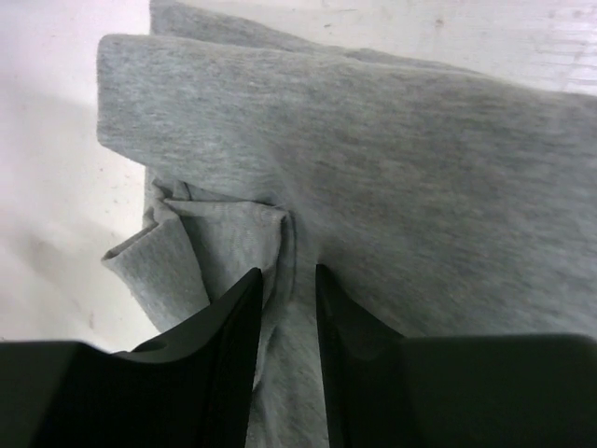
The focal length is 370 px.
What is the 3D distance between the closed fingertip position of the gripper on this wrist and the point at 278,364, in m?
0.044

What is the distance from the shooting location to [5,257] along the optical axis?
0.408 metres

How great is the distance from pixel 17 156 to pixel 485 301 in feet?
1.275

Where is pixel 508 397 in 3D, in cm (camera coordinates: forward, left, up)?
(3.0, -1.7, -1.4)

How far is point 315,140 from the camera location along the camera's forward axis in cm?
12.3

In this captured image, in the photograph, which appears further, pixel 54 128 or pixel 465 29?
pixel 54 128

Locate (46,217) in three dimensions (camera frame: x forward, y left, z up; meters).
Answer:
(0.320, 0.224, 0.008)

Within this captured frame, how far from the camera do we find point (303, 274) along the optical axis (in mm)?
152

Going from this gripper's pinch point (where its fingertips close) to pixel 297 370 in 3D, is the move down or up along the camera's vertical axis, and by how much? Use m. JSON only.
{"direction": "down", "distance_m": 0.043}

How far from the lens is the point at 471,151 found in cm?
10.7

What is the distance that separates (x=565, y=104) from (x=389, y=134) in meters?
0.046

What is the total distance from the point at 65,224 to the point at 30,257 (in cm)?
10.5

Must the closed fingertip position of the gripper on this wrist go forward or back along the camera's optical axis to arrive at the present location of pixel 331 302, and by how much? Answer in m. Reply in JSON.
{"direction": "back", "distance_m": 0.045}

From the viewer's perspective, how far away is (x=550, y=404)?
0.030 m

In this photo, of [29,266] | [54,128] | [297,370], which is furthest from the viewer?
[29,266]

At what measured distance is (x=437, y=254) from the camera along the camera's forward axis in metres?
0.120

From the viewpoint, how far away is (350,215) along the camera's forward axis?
128 millimetres

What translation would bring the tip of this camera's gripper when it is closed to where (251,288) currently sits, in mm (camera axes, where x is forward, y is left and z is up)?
(-28, 11, -1)

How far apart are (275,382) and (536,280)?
112mm

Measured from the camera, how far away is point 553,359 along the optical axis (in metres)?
0.032

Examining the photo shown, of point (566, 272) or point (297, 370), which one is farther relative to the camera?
point (297, 370)

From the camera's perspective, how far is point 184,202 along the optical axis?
6.45 inches

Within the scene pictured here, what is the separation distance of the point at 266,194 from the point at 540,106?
94 mm

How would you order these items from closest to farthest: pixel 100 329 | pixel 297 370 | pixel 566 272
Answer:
1. pixel 566 272
2. pixel 297 370
3. pixel 100 329

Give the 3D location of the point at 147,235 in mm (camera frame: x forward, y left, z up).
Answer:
(144, 60, -3)

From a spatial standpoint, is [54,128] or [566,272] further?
[54,128]
